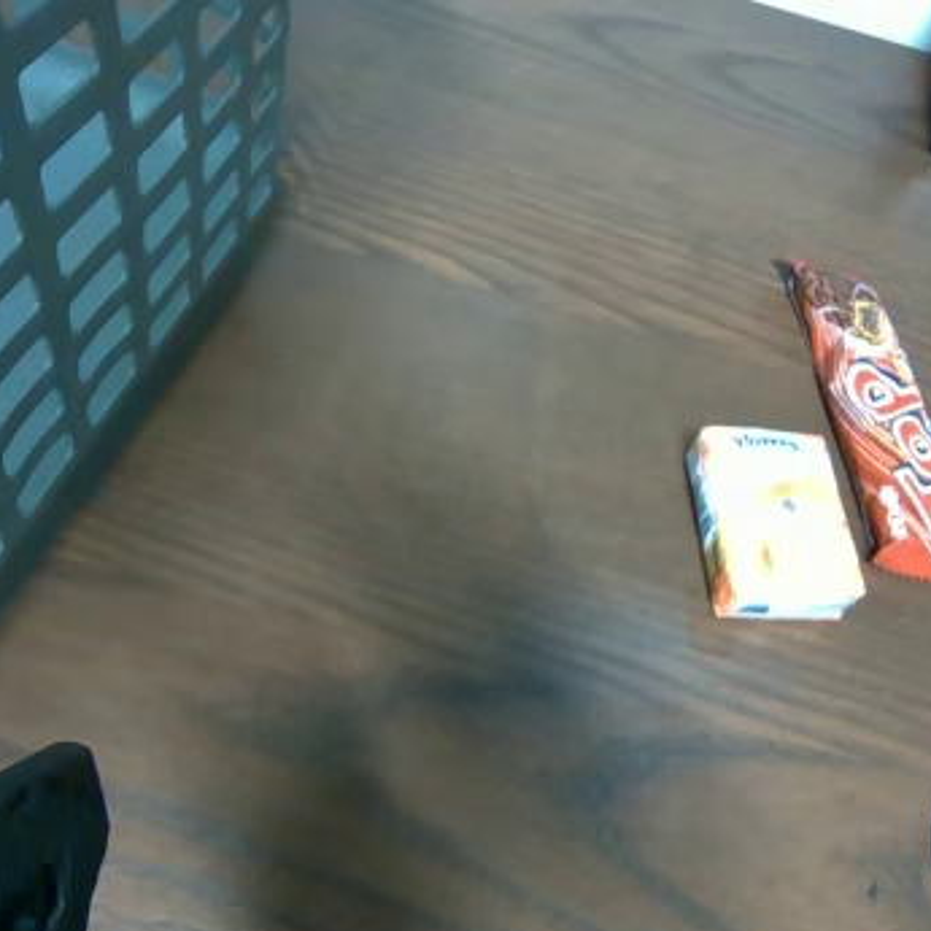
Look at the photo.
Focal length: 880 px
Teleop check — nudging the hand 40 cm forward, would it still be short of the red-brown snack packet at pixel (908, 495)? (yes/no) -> No.
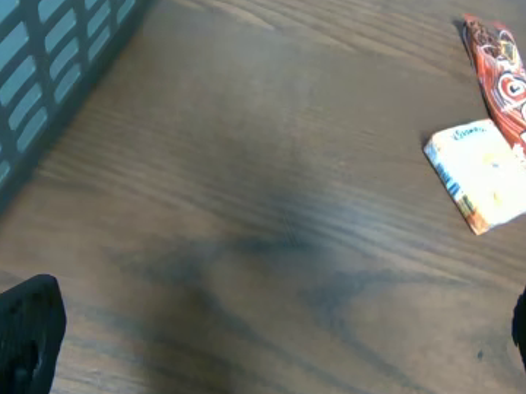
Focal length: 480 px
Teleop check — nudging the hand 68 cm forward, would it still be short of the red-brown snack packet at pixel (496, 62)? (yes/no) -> No.
